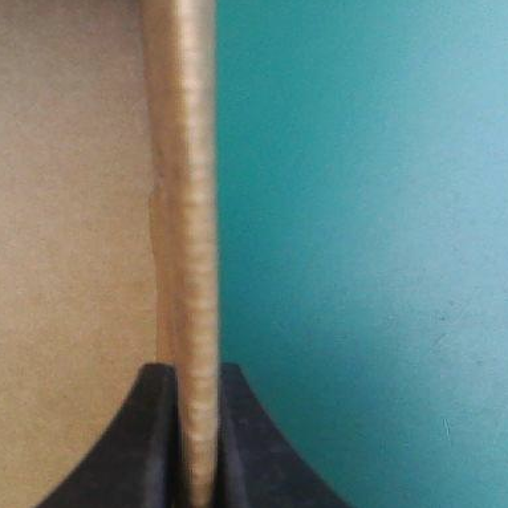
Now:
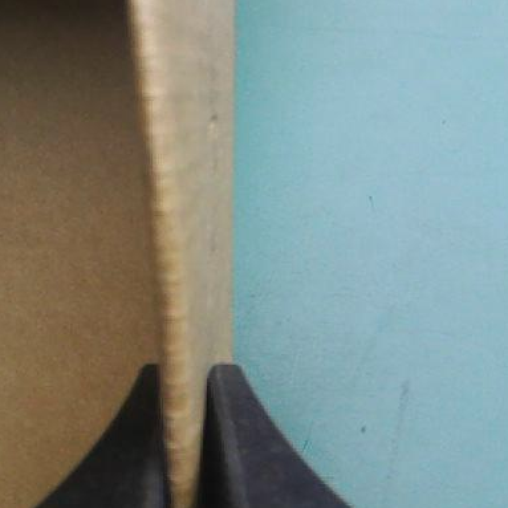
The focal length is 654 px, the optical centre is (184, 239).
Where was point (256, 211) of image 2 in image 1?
[453, 198]
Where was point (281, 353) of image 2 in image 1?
[479, 407]
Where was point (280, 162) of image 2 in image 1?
[494, 127]
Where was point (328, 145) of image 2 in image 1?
out of view
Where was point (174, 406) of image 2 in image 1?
moved
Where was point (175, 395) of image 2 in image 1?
moved
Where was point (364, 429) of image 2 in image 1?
out of view
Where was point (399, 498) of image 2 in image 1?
out of view
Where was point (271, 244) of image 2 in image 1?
[472, 248]
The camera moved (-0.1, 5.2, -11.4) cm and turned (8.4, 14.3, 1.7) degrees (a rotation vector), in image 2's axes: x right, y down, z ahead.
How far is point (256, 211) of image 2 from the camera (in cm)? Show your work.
Match in image 1: (453, 198)
Lens distortion: small
With the camera's turn undone = (453, 198) rotated by (-8.4, -14.3, -1.7) degrees = (277, 289)
Disparity in y = 289 − 211 = 78 px
Pixels from centre = 289 − 239 = 50 px
Depth = (focal length × move down − pixels from centre × move ahead) ÷ disparity = (654 × 5.2 − 50 × (-11.4)) ÷ 78 = (3400.8 − (-570)) ÷ 78 = 3970.8 ÷ 78 = 50.9 cm
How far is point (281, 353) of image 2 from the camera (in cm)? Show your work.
Match in image 1: (479, 407)
Lens distortion: small
With the camera's turn undone = (479, 407) rotated by (-8.4, -14.3, -1.7) degrees = (314, 490)
Disparity in y = 490 − 353 = 137 px
Pixels from centre = 490 − 239 = 251 px
Depth = (focal length × move down − pixels from centre × move ahead) ÷ disparity = (654 × 5.2 − 251 × (-11.4)) ÷ 137 = (3400.8 − (-2861.4)) ÷ 137 = 6262.2 ÷ 137 = 45.7 cm
